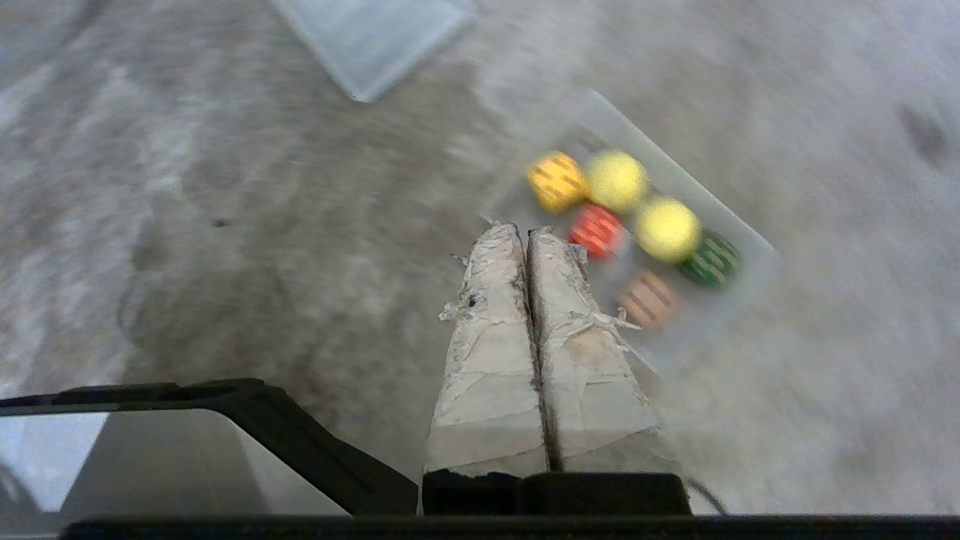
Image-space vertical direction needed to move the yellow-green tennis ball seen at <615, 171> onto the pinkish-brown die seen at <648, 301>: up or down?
down
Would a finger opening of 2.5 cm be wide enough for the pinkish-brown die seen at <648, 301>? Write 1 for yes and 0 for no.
0
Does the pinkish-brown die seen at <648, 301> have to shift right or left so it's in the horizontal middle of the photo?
left
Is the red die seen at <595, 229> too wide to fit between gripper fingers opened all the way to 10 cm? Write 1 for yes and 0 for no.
0
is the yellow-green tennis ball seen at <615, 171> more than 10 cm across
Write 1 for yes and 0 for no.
0
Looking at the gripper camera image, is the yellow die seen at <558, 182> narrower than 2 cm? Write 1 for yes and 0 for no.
0
